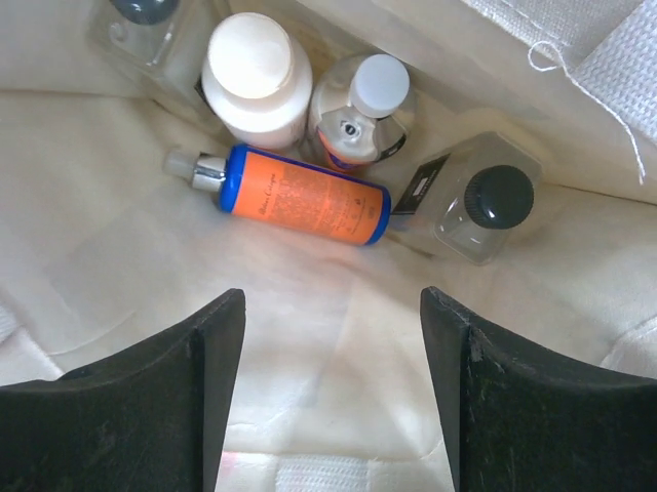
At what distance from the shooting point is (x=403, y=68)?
0.218 meters

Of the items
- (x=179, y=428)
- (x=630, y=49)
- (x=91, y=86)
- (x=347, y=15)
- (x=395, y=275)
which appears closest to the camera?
(x=179, y=428)

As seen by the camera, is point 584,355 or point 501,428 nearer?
point 501,428

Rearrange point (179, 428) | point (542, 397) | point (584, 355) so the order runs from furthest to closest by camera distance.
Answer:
point (584, 355) → point (179, 428) → point (542, 397)

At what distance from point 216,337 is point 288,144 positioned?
0.236m

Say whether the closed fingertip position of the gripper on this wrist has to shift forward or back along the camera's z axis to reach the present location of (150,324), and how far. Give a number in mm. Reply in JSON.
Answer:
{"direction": "forward", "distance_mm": 65}

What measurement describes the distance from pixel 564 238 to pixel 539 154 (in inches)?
2.21

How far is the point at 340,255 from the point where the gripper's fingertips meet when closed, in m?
0.205

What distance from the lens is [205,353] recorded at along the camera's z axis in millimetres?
103

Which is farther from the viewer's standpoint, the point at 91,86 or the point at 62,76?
the point at 91,86

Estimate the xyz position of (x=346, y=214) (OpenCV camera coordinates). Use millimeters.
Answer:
(9, -30, 330)

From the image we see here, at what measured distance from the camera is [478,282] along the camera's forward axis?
243 millimetres

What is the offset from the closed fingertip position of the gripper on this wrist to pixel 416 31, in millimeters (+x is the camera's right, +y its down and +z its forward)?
(36, -112, 24)

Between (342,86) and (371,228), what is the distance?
0.122 meters

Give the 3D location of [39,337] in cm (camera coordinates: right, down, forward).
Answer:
(-11.9, 3.5, 16.0)

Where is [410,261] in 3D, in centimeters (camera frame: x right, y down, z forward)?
(6.8, 1.0, 36.7)

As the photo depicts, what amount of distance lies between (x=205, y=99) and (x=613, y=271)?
26.5 centimetres

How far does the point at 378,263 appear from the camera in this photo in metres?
0.359

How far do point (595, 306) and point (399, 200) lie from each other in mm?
217

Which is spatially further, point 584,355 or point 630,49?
point 584,355

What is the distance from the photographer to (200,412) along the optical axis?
100mm

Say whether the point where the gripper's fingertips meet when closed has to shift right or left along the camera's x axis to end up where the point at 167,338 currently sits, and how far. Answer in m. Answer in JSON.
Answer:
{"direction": "left", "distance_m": 0.039}

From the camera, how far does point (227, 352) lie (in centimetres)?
12.4

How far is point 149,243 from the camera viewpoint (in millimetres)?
249

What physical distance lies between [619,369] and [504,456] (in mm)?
79

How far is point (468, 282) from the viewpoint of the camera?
0.840 feet

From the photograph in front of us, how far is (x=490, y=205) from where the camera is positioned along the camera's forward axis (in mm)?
219
